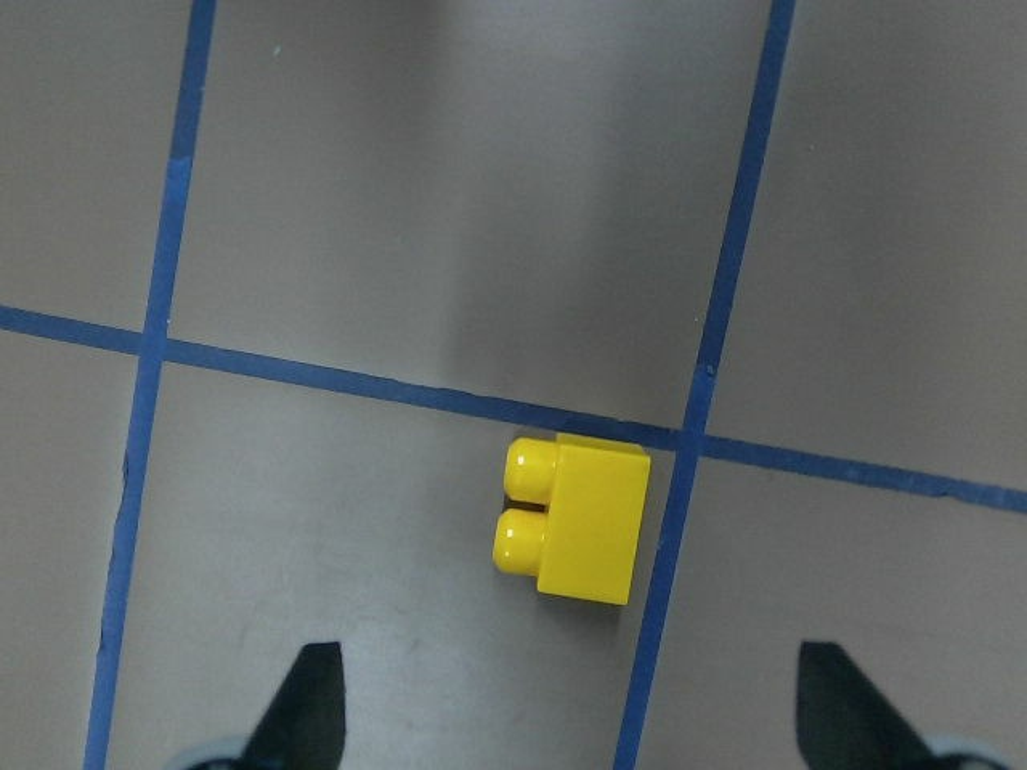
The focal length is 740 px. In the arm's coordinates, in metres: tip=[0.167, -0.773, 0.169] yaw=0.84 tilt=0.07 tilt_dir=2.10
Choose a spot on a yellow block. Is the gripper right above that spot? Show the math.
Yellow block: pixel (581, 522)
Where the gripper would land: (544, 512)
Offset right in the picture: about 0.015 m
Offset up in the picture: about -0.004 m
Picture right, in the arm's axes = (cos(yaw), sin(yaw)) = (cos(0.84), sin(0.84)) = (0.667, 0.745)
Picture up, in the arm's axes = (-sin(yaw), cos(yaw)) = (-0.745, 0.667)
Move = offset right * picture right + offset up * picture up = 0.015 * (0.667, 0.745) + (-0.004) * (-0.745, 0.667) = (0.013, 0.009) m
New position = tip + move = (0.167, -0.773) + (0.013, 0.009) = (0.180, -0.764) m
Distance to move = sqrt(0.013^2 + 0.009^2) = 0.016 m
Lined up (within 0.02 m)? 0.016 < 0.02, so yes
